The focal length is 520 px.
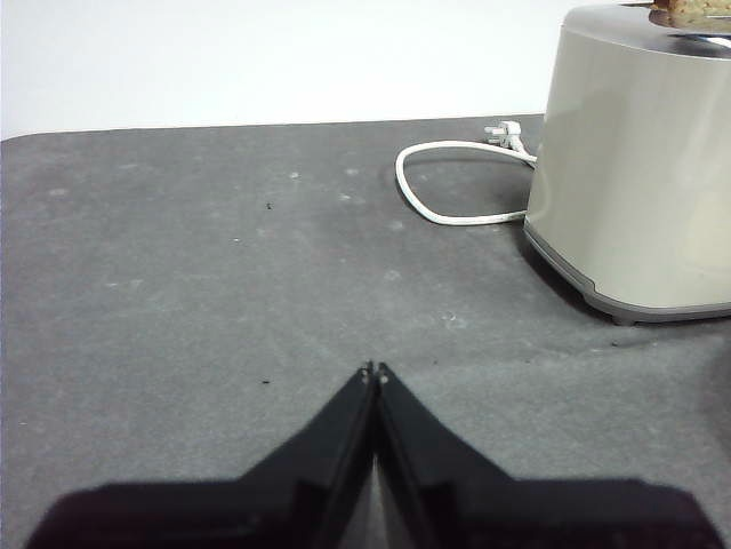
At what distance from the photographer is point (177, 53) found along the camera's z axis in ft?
2.201

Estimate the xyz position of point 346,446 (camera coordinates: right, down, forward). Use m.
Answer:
(-0.005, 0.029, 0.089)

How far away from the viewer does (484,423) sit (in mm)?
279

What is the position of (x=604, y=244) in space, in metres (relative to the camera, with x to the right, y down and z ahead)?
(0.145, -0.020, 0.328)

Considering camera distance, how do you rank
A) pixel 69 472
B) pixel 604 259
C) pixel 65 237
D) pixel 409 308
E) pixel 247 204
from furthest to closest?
pixel 247 204 → pixel 65 237 → pixel 409 308 → pixel 604 259 → pixel 69 472

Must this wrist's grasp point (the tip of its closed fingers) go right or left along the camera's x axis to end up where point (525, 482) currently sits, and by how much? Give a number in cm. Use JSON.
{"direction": "right", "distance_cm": 1.7}

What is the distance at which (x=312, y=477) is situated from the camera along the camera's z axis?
7.9cm

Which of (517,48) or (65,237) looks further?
(517,48)

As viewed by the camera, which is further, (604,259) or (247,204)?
(247,204)

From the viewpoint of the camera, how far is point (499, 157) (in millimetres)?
634

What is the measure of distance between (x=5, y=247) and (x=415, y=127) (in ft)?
1.677

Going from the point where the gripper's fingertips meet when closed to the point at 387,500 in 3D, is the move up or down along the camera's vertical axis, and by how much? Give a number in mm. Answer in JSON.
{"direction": "down", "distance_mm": 18}

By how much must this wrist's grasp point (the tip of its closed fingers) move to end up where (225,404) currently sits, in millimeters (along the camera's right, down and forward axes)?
(-82, 45, 156)

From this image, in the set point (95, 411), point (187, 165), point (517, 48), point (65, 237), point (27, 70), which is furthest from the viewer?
point (517, 48)

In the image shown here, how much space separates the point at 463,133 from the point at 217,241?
40.6 cm

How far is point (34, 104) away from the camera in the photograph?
26.27 inches

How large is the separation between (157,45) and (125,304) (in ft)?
1.446

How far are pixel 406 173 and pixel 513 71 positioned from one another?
310 mm

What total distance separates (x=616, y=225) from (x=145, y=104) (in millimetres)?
622

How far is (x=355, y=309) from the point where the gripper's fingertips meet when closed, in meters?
0.234

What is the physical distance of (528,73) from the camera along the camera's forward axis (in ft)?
2.549

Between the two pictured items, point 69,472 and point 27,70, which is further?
point 27,70

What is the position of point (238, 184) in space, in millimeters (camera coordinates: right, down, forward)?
(-145, -97, 553)

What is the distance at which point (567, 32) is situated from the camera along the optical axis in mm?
339

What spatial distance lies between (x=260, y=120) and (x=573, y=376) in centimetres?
58.1

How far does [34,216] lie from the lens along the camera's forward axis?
1.568ft

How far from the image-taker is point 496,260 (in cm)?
42.6
